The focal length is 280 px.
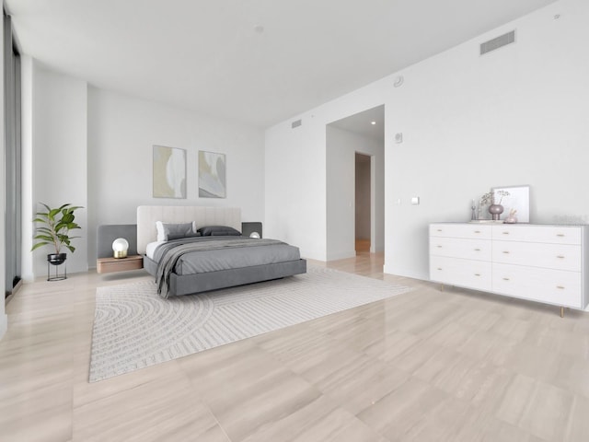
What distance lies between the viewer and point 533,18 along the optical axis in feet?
9.85

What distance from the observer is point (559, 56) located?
286 cm

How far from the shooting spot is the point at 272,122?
6.57 m

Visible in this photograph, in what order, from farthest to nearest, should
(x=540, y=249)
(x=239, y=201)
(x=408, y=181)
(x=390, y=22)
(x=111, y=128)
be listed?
1. (x=239, y=201)
2. (x=111, y=128)
3. (x=408, y=181)
4. (x=390, y=22)
5. (x=540, y=249)

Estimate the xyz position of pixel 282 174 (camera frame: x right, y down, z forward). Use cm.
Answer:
(-29, -110, 658)

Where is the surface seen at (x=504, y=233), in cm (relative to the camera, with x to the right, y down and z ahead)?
(215, 13, 284)

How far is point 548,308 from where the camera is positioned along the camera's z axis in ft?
9.09

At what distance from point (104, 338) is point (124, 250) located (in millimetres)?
2529

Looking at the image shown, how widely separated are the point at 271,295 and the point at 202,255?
0.91 m

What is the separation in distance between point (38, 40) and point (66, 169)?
1.76m

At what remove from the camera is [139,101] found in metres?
5.23

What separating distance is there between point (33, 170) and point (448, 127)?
585cm

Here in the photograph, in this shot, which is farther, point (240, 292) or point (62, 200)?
point (62, 200)

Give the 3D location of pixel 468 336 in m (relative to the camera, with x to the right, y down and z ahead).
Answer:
(1.33, 0.88, 2.12)

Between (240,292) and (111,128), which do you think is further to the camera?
(111,128)

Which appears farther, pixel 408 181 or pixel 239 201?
pixel 239 201

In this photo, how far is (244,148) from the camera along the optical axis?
6.70m

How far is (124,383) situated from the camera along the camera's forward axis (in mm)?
1522

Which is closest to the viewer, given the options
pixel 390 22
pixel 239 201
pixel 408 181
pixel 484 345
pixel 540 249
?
pixel 484 345

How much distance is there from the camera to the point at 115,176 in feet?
16.5

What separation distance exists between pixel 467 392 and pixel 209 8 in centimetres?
391

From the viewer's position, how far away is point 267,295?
3205mm

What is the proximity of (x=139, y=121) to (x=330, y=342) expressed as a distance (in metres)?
5.29
